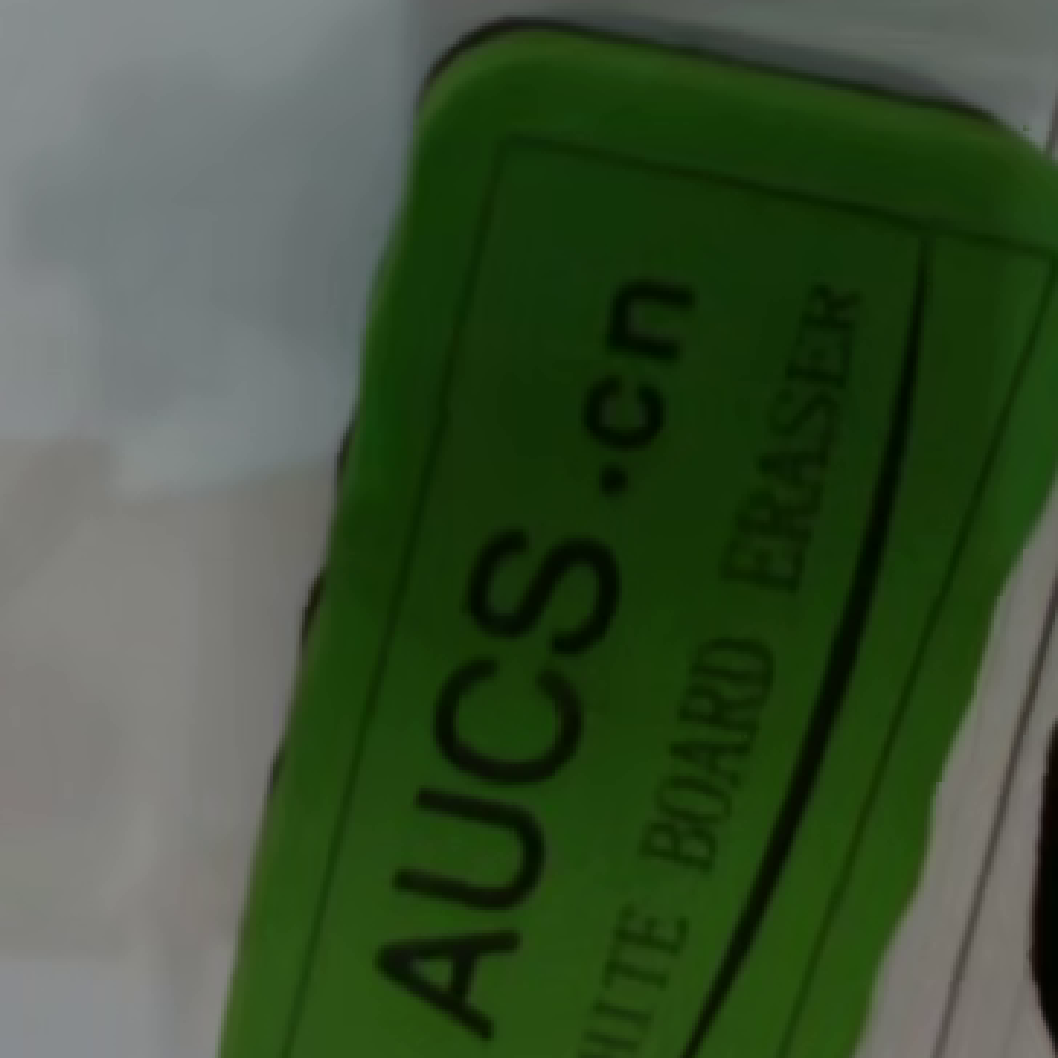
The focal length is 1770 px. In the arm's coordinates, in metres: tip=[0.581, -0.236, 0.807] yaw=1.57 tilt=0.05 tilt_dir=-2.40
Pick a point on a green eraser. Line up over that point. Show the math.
Green eraser: pixel (731, 341)
Going straight down, the gripper lands at: (409, 569)
Offset right in the image ~ 0.026 m
Offset up in the image ~ 0.021 m
Image right, in the arm's axes = (cos(yaw), sin(yaw)) = (cos(1.57), sin(1.57)) = (0.001, 1.000)
Image up, in the arm's axes = (-sin(yaw), cos(yaw)) = (-1.000, 0.001)
Move = offset right * image right + offset up * image up = 0.026 * (0.001, 1.000) + 0.021 * (-1.000, 0.001) = (-0.021, 0.026) m
Target = tip + move = (0.581, -0.236) + (-0.021, 0.026) = (0.560, -0.210) m
Length of the move = sqrt((-0.021)**2 + 0.026**2) = 0.033 m
Lined up already (within 0.02 m)? 0.033 >= 0.02, so no
